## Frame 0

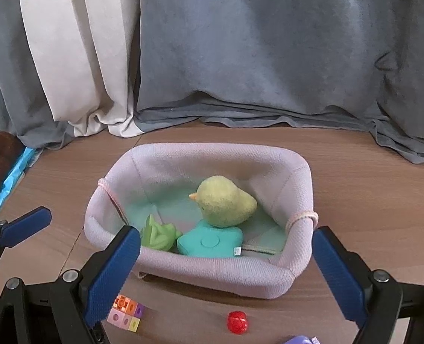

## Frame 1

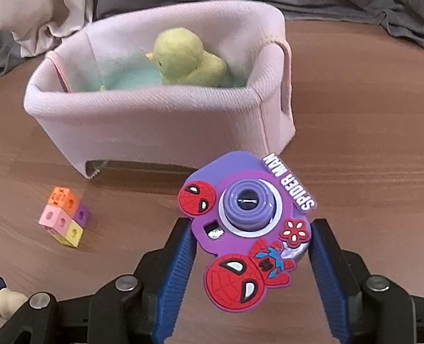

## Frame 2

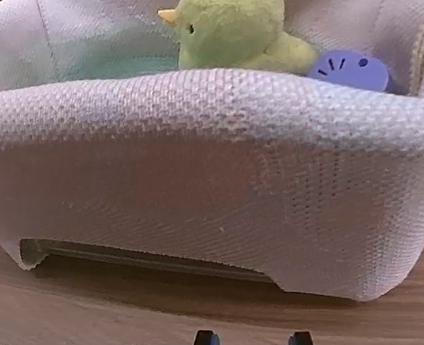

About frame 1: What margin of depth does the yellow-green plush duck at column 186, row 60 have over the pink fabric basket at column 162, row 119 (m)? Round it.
0.05 m

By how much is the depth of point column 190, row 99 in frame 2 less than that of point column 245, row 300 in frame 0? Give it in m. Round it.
0.16 m

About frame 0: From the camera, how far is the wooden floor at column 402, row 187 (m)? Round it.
0.29 m

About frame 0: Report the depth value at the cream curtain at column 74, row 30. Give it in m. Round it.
0.33 m

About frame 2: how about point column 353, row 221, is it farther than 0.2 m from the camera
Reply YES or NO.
NO

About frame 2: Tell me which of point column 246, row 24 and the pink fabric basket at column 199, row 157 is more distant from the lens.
Point column 246, row 24

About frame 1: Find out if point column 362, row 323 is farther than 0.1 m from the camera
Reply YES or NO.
NO

